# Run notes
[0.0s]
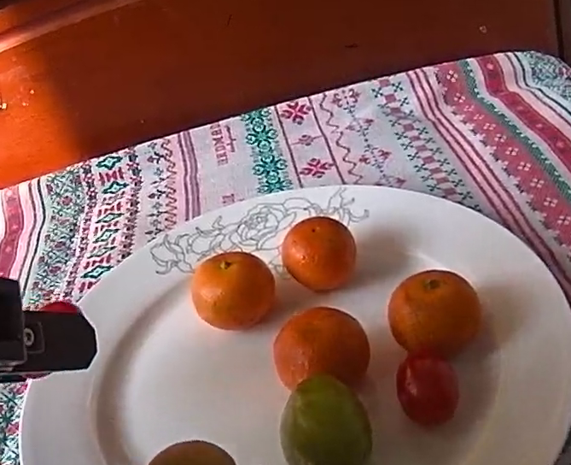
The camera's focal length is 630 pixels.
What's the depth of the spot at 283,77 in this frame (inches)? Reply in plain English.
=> About 15.6 in from the camera.
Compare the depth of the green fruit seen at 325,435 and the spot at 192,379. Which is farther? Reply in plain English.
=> The farther one is the spot at 192,379.
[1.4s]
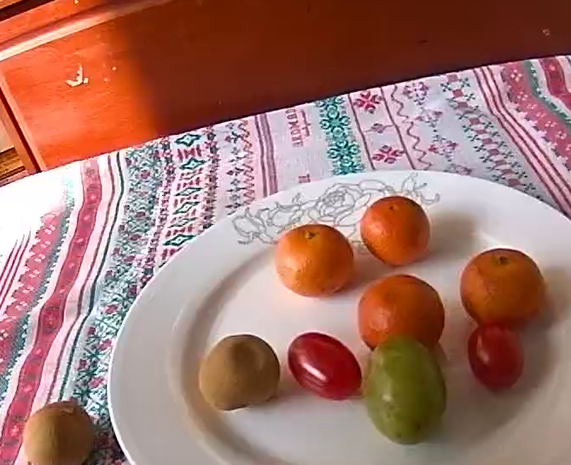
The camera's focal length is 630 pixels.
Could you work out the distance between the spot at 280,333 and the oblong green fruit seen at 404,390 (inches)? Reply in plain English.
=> ~3.1 in
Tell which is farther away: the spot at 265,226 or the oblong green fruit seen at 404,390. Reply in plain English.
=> The more distant is the spot at 265,226.
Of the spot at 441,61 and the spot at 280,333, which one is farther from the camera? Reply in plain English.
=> Looks like the spot at 441,61.
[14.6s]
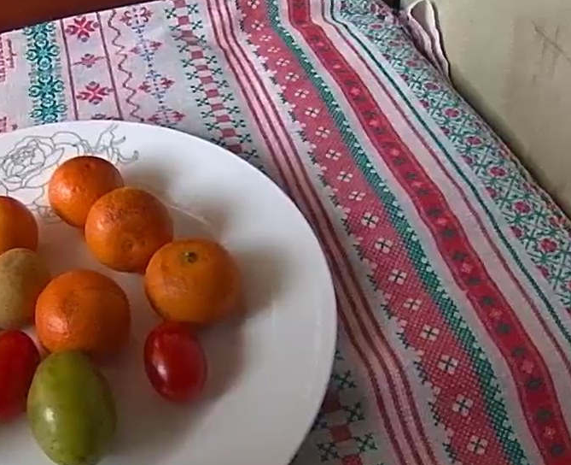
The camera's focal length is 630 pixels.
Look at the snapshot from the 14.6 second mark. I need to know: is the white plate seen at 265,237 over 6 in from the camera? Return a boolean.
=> True
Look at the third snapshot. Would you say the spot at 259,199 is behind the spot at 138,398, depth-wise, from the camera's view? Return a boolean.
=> True
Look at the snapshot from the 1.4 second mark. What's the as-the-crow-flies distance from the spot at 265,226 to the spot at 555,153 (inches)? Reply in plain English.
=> It comes to 6.5 in.
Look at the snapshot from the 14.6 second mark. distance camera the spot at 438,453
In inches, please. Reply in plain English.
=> About 7.7 in.
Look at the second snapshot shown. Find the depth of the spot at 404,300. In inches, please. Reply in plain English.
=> About 8.7 in.
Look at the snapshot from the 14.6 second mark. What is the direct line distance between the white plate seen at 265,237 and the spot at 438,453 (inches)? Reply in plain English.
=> Somewhere around 4.0 in.
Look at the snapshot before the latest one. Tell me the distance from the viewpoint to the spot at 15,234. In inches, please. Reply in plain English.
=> Depth: 15.7 in.
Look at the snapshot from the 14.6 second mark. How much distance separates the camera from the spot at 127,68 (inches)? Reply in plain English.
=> Close to 13.0 in.
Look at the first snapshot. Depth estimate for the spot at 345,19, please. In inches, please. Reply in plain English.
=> I'd say 14.9 in.
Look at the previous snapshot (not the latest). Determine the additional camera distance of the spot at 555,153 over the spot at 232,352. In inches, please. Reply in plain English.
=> Depth difference is 4.3 in.
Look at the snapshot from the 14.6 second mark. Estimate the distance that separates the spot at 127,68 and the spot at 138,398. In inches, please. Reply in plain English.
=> Close to 7.8 in.
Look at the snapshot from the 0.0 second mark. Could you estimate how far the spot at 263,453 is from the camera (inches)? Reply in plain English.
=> 7.8 in from the camera.
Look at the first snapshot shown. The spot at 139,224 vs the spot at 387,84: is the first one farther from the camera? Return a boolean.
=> False
